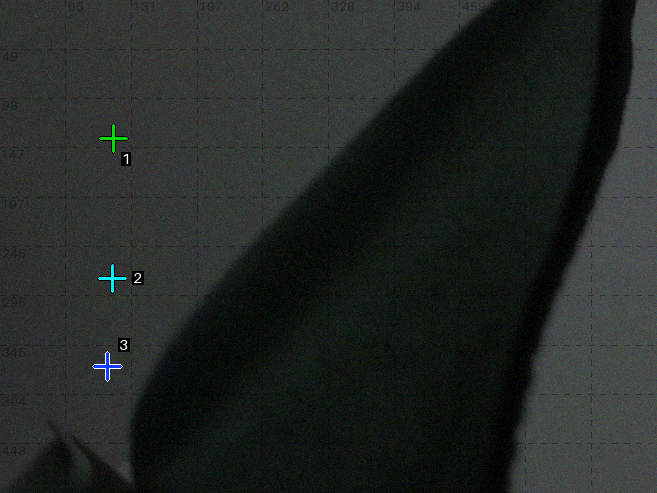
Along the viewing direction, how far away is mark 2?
76.1 cm
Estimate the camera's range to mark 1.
73.6 cm
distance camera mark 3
77.6 cm
